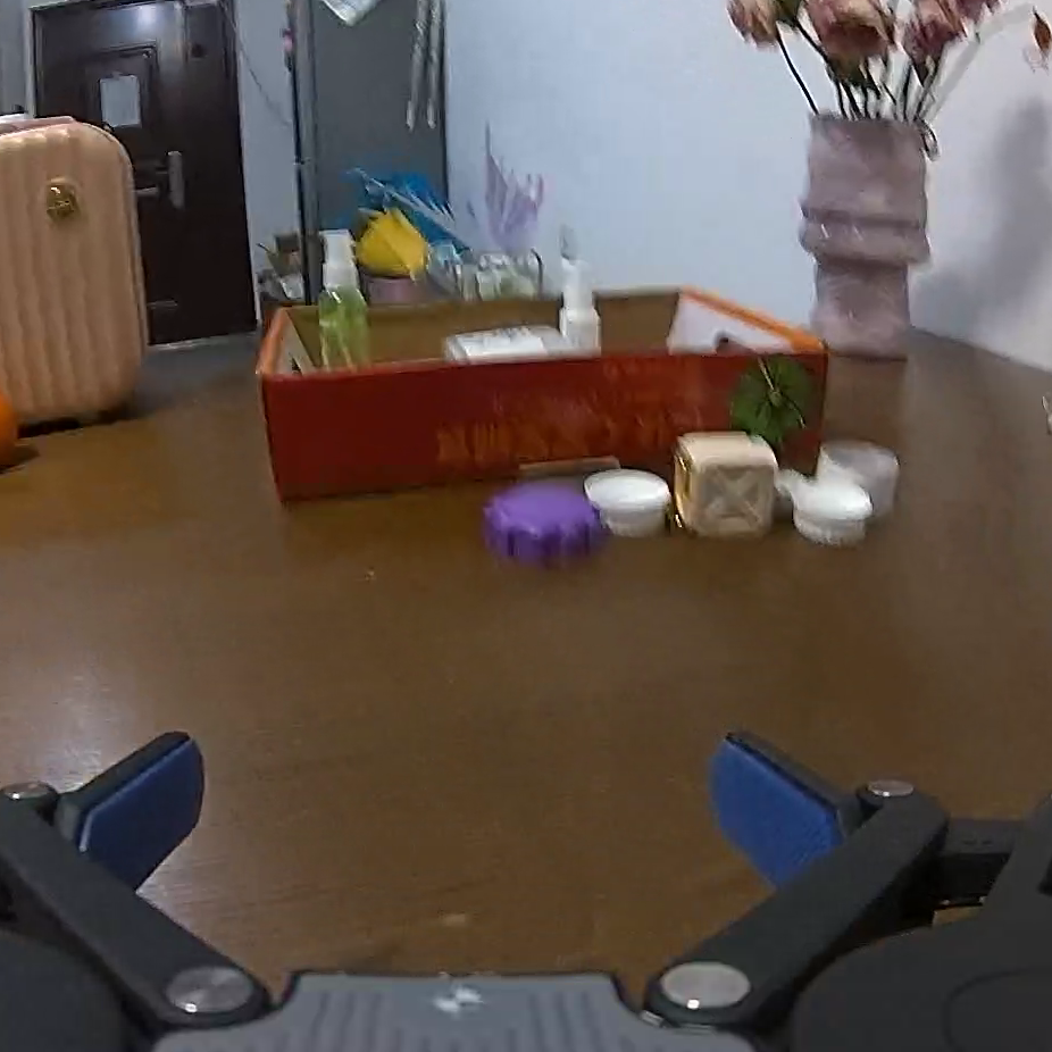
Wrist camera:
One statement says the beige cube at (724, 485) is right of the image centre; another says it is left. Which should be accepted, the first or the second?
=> the first
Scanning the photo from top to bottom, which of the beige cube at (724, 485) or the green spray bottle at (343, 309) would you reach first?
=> the green spray bottle
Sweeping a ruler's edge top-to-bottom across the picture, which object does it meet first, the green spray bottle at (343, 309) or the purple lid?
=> the green spray bottle
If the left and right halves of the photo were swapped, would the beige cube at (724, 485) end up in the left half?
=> yes
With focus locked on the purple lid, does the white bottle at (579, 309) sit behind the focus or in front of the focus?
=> behind the focus
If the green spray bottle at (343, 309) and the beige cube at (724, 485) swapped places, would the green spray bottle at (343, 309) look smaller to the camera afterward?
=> no
